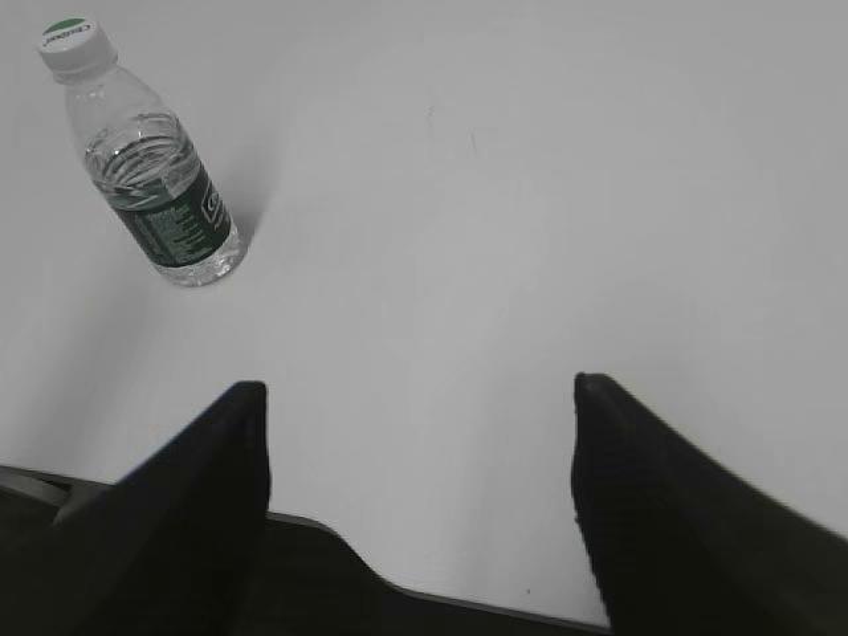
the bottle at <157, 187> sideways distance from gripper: 13.6 centimetres left
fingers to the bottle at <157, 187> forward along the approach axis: 24.4 centimetres
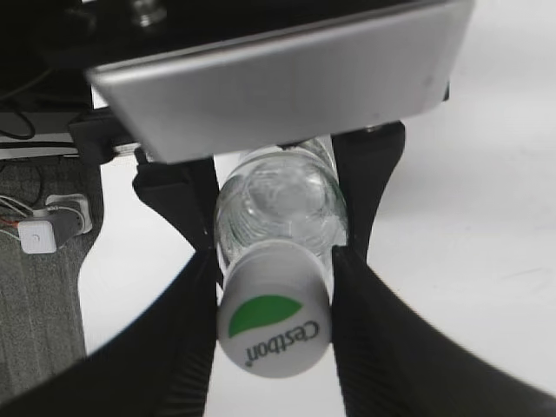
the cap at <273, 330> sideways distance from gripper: 0.1 centimetres left
